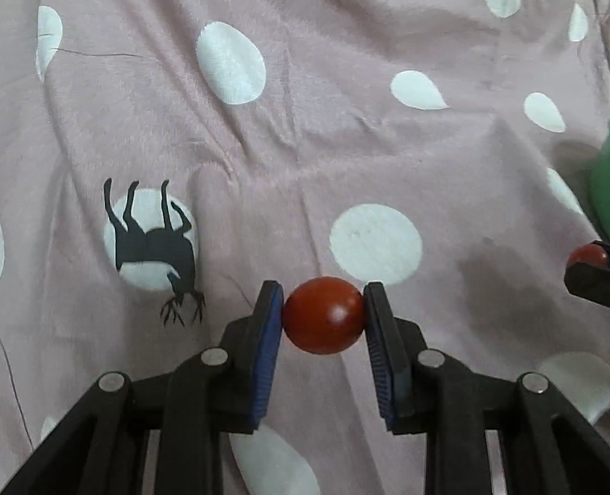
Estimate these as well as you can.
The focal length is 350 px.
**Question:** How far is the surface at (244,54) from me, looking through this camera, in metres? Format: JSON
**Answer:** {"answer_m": 0.244}

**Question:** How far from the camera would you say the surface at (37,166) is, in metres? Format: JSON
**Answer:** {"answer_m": 0.207}

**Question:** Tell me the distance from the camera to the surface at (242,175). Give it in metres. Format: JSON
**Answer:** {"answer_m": 0.268}

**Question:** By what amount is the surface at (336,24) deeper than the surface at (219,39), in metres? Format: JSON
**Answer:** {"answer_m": 0.046}

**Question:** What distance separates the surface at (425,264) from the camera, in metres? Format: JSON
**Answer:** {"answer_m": 0.242}

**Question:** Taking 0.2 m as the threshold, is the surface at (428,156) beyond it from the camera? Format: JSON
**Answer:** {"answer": true}

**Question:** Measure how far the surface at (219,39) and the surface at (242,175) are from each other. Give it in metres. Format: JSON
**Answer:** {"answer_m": 0.112}

